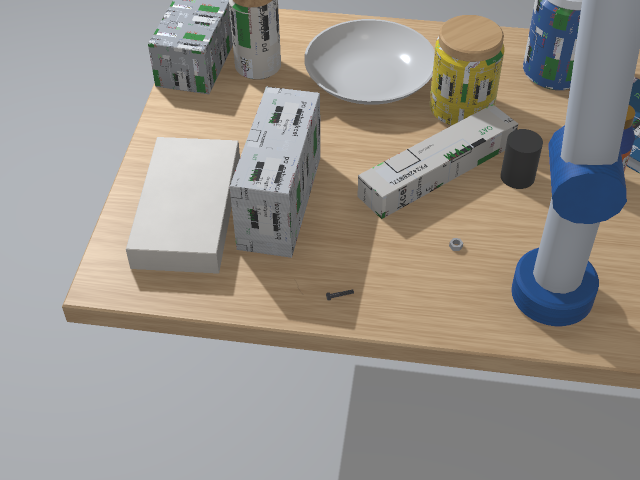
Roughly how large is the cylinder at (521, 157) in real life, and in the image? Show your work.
Real size ≈ 6.8 cm
Endpoints: (515, 188), (527, 129)
Apparent size = √((527 − 515)² + (188 − 129)²) = 60 px
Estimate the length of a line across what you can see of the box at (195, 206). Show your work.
Real size ≈ 10.0 cm
Endpoints: (140, 196), (229, 213)
Apparent size = √((229 − 140)² + (213 − 196)²) = 91 px
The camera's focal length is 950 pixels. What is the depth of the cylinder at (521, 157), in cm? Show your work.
Distance from the camera = focal length × real size / apparent size = 950 × 6.8 / 60 = 107.7 cm
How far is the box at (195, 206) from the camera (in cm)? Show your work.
Distance from the camera = focal length × real size / apparent size = 950 × 10.0 / 91 = 104.4 cm
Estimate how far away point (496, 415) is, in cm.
159.7
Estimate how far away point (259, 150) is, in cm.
99.1
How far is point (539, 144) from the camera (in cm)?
105.5
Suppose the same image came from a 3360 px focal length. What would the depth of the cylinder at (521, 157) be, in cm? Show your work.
Distance from the camera = focal length × real size / apparent size = 3360 × 6.8 / 60 = 380.8 cm
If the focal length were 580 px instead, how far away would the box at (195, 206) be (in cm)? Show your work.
Distance from the camera = focal length × real size / apparent size = 580 × 10.0 / 91 = 63.7 cm
